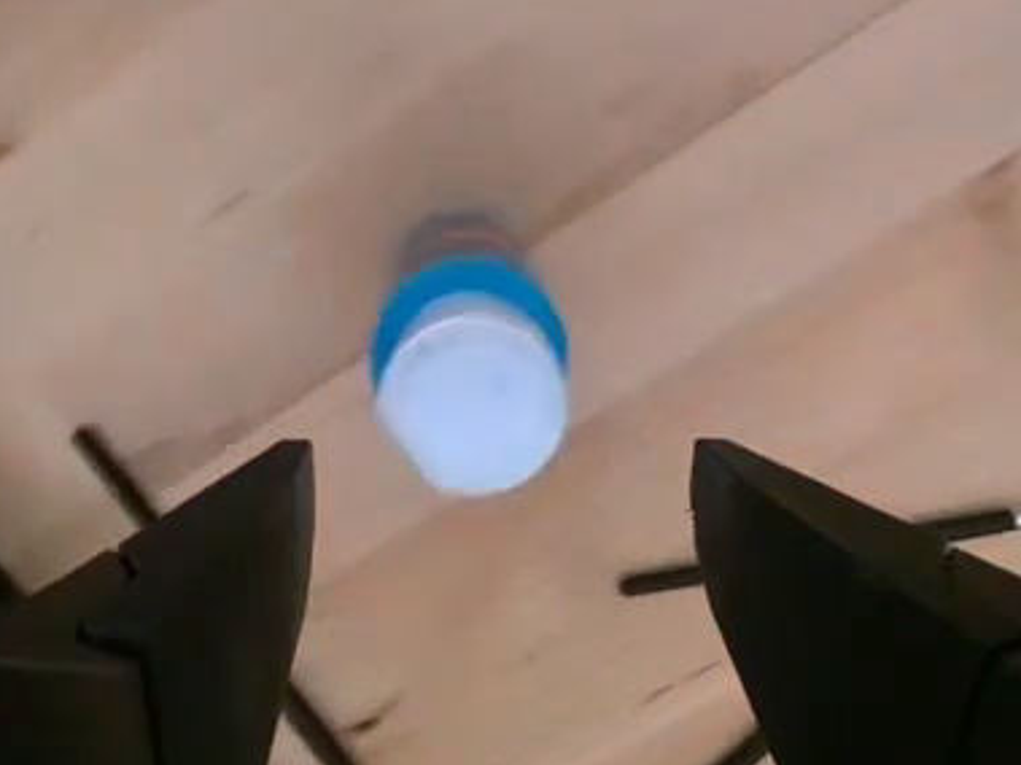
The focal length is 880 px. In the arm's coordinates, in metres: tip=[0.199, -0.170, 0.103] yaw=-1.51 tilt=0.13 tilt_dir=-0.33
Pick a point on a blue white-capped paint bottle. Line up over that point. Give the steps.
Blue white-capped paint bottle: at (470, 381)
Spot straight below the gripper: (494, 443)
Gap right in the picture ~ -0.003 m
Gap up in the picture ~ 0.009 m
Picture right, in the arm's axes = (cos(yaw), sin(yaw)) = (cos(-1.51), sin(-1.51)) = (0.061, -0.998)
Picture up, in the arm's axes = (-sin(yaw), cos(yaw)) = (0.998, 0.061)
Move = gap right * picture right + gap up * picture up = -0.003 * (0.061, -0.998) + 0.009 * (0.998, 0.061) = (0.009, 0.004) m
New position = tip + move = (0.199, -0.170) + (0.009, 0.004) = (0.208, -0.166) m
Distance to move = sqrt(0.009**2 + 0.004**2) = 0.010 m
Lined up before moving (within 0.02 m)? 0.010 < 0.02, so yes
